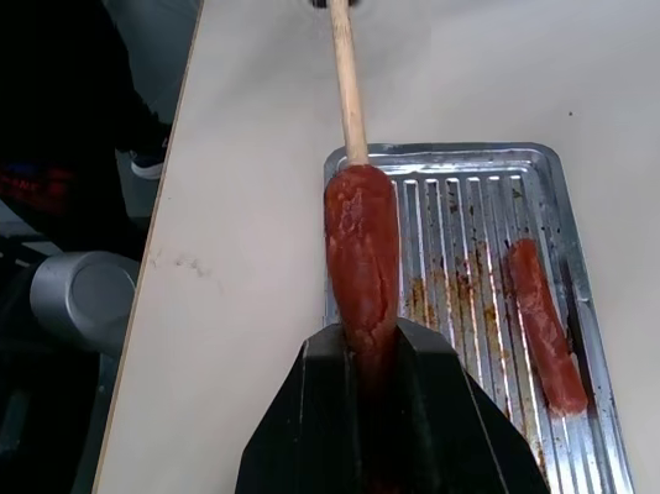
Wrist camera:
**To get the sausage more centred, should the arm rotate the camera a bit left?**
No

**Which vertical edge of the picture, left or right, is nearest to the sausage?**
Right

